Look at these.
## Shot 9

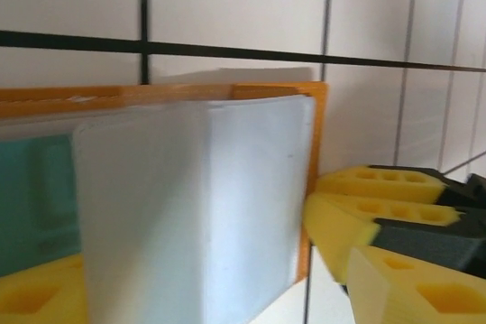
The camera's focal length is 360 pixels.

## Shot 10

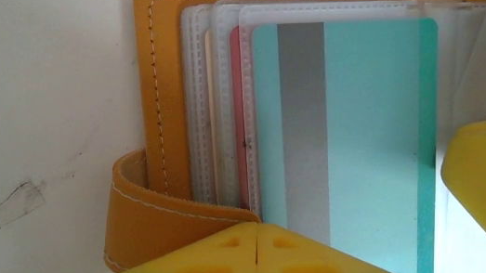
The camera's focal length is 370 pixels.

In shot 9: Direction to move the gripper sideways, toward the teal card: left.
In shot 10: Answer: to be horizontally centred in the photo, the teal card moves left.
